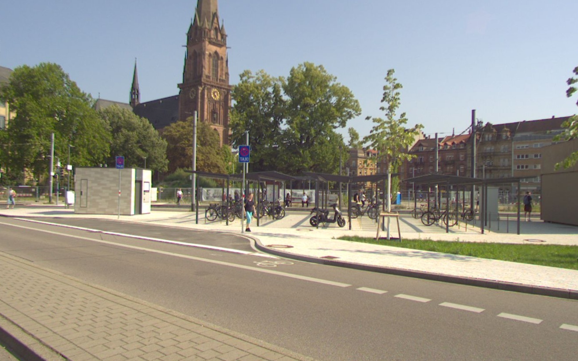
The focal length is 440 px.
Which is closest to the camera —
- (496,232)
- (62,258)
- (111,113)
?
(62,258)

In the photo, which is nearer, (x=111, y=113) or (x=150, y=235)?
(x=150, y=235)

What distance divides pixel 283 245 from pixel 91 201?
1846 centimetres

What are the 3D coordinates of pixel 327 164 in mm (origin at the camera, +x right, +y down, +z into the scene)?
(5517, -2174, 62902)

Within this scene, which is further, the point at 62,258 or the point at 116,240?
the point at 116,240

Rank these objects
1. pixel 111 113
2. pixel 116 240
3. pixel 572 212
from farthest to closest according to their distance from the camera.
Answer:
pixel 111 113 > pixel 572 212 > pixel 116 240

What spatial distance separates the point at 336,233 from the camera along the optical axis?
19.3m

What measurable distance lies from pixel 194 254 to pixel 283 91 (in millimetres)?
57200

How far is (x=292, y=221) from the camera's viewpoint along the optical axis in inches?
982

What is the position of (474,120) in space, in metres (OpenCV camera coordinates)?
(12.18, -3.83, 28.95)

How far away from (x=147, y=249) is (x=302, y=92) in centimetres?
5227

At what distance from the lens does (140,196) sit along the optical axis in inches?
1096

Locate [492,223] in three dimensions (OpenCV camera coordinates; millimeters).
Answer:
(11745, 2444, 25514)

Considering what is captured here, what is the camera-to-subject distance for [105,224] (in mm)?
20776

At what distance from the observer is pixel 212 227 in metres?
20.8

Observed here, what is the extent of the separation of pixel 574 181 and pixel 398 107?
14499 millimetres

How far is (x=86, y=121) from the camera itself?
2691 inches

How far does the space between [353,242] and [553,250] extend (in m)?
6.87

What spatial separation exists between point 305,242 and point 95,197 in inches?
700

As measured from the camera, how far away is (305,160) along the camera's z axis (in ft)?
202

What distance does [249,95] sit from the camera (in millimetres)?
68845

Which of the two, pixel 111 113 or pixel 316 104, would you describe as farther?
pixel 111 113

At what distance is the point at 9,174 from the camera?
7256cm
